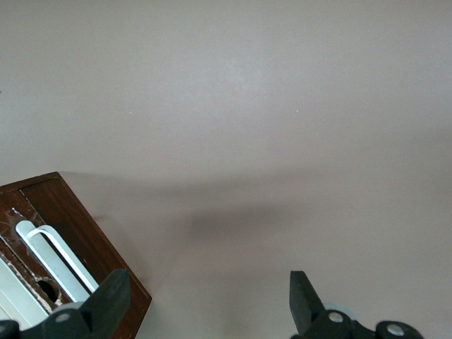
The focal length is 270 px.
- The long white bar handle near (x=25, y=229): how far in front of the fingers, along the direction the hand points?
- The long white bar handle near (x=25, y=229) is 24.9 cm ahead.
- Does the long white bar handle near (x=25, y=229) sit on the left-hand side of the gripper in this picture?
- Yes
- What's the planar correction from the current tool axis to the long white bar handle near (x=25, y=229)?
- In the gripper's frame, pointing the fingers straight at the long white bar handle near (x=25, y=229) calls for a shift of 29.9 cm left and 7.6 cm down.
